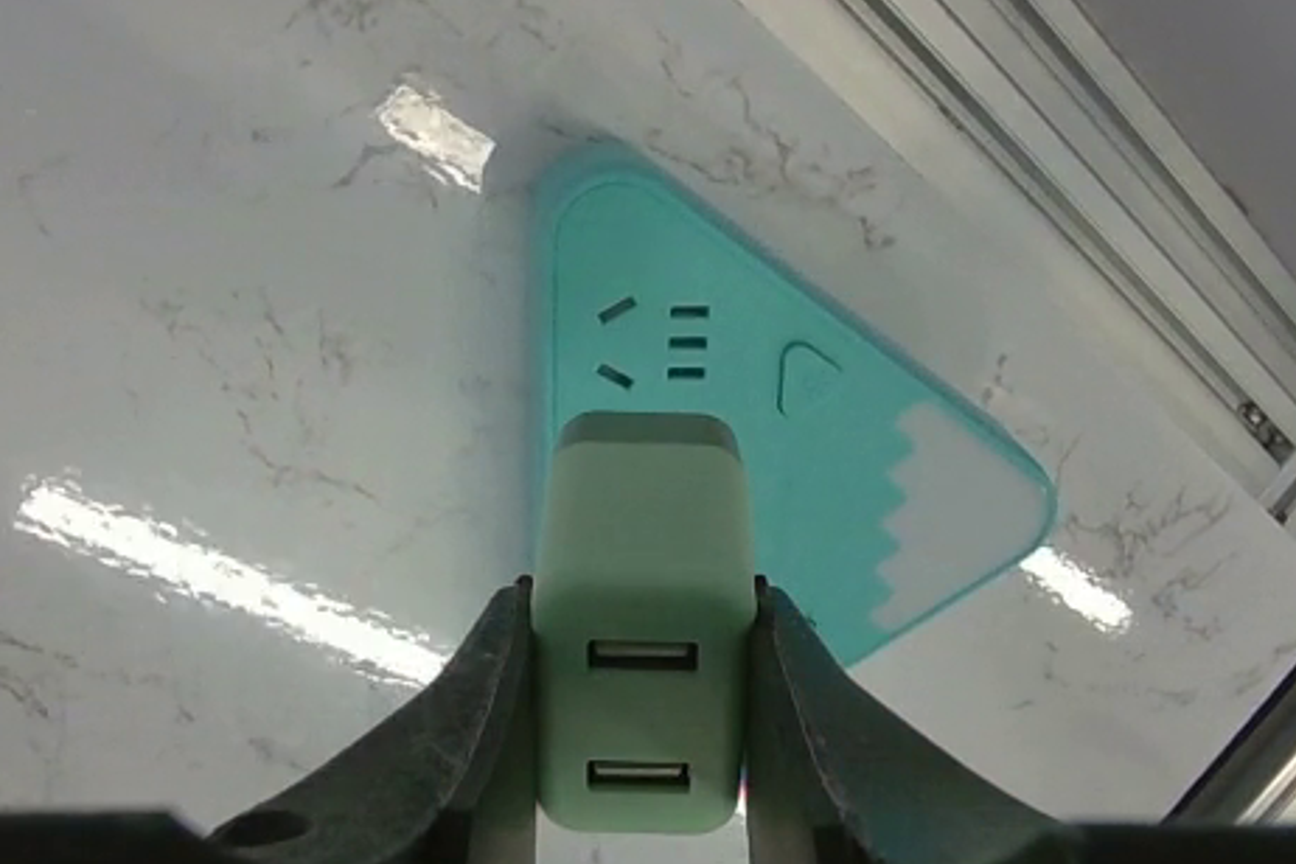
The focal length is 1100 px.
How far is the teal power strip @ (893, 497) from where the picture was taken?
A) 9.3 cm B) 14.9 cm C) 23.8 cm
C
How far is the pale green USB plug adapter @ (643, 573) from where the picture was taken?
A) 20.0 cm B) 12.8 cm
B
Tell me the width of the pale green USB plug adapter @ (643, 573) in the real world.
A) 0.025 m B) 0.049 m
A
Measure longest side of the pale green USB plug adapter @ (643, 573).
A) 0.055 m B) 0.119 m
A
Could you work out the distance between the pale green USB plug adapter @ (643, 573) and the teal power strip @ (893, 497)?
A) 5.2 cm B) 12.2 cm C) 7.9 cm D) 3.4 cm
B
